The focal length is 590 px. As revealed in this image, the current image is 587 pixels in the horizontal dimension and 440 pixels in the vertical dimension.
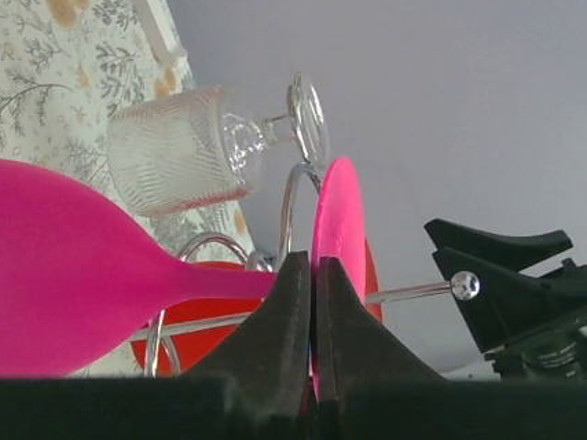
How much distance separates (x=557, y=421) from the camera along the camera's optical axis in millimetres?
32

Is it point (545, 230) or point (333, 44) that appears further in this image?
point (545, 230)

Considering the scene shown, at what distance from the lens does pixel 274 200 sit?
37.47 inches

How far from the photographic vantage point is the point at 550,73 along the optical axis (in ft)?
2.601

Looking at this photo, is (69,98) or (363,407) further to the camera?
(69,98)

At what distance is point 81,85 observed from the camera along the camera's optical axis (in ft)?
1.798

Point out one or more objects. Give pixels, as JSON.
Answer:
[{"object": "bowl", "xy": [208, 344]}]

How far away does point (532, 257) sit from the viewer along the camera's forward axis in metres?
0.485

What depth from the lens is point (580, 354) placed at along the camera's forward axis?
0.449 meters

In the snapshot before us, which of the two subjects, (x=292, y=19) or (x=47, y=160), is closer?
(x=47, y=160)

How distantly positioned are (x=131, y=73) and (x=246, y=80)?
0.265 m

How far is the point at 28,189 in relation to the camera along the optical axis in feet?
0.474

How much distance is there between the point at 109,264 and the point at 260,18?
75.4 cm

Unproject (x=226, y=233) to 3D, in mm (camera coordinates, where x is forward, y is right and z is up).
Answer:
(816, -91, -17)

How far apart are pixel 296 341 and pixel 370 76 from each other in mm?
796

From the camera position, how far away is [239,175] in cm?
34.3

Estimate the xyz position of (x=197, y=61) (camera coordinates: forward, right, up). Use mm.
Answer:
(875, -142, 237)
